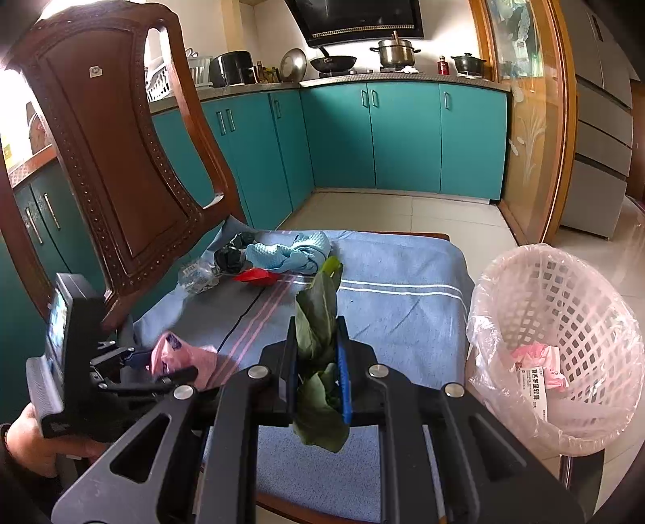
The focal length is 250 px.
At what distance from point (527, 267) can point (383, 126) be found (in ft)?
4.201

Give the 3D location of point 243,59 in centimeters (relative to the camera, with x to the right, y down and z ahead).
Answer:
(-43.4, -116.9, 102.3)

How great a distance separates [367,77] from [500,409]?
1.493 m

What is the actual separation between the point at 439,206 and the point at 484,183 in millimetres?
354

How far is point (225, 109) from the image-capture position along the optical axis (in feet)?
2.549

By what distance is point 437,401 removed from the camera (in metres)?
0.065

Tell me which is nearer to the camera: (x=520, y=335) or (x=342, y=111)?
(x=520, y=335)

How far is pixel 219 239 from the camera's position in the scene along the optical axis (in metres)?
0.449

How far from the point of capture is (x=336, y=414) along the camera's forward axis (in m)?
0.082

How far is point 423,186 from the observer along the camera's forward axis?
4.572ft

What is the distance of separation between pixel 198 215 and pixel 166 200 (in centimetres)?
6.7

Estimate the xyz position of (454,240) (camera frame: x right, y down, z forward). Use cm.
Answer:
(66.1, -10.3, 107.9)

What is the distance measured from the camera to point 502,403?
0.125 metres

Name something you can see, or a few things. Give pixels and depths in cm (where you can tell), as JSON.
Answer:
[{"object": "leaf", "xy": [317, 322], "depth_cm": 11.2}, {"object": "basket", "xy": [564, 346]}]

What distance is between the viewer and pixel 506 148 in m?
1.038

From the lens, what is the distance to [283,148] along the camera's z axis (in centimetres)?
121.3

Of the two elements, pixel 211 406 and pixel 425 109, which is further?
pixel 425 109

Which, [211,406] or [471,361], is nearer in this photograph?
[211,406]
